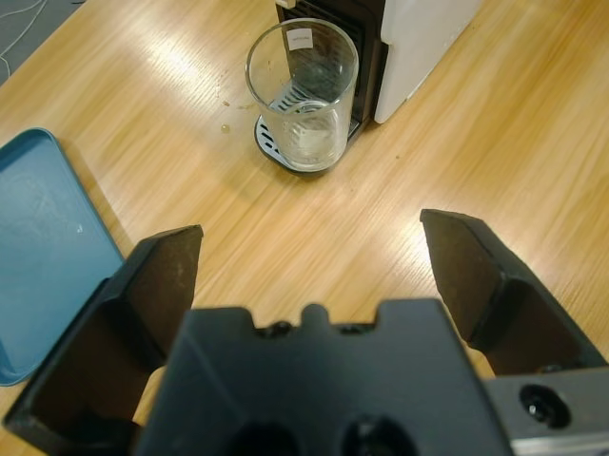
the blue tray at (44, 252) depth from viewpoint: 28.3 centimeters
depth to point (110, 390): 7.1 centimeters
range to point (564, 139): 26.7 centimeters
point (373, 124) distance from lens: 28.5 centimeters
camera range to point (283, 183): 28.1 centimeters
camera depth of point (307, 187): 27.8 centimeters
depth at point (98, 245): 28.0 centimeters
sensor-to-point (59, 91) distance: 32.2 centimeters
